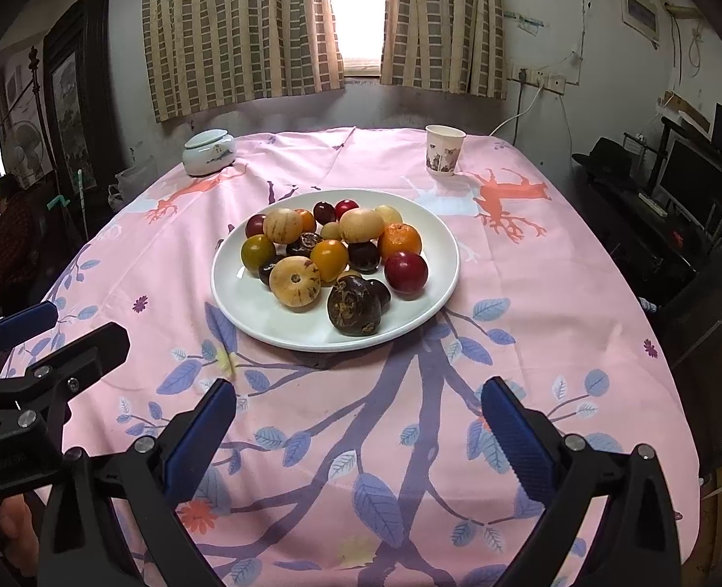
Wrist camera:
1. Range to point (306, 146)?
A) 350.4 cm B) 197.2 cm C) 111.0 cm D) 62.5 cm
D
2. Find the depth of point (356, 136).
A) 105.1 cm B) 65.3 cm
B
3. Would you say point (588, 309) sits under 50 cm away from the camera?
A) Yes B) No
A
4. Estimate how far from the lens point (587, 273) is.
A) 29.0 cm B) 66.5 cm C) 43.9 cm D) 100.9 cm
A
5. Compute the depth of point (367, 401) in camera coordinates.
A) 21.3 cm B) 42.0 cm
A
